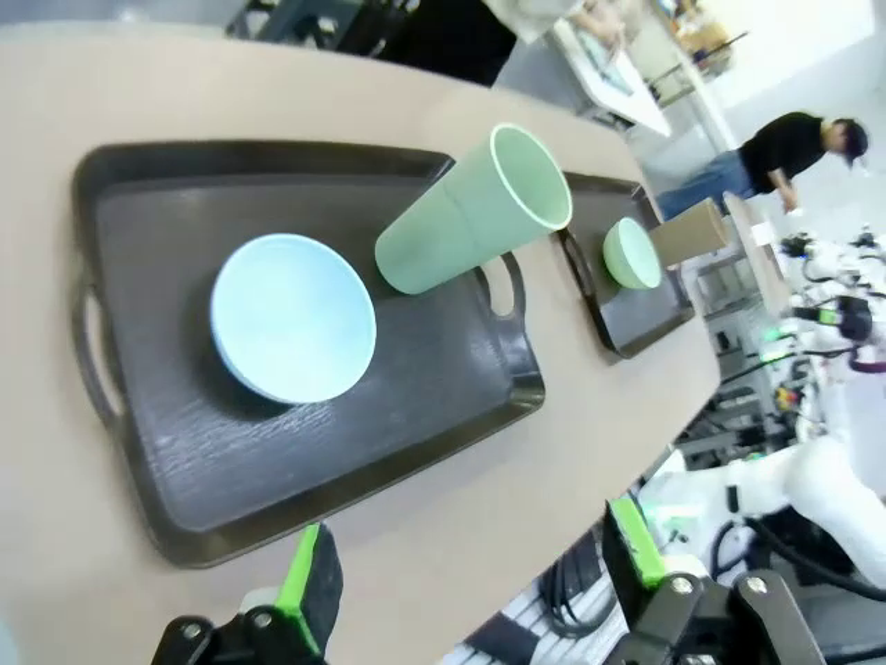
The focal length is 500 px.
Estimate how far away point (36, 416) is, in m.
0.226
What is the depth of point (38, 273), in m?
0.244
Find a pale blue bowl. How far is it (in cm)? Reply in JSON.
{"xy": [291, 305], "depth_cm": 33.9}
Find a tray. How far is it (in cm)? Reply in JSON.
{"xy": [231, 470], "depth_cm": 31.2}
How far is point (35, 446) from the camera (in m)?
0.220
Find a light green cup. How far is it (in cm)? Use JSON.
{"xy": [505, 197], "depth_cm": 33.0}
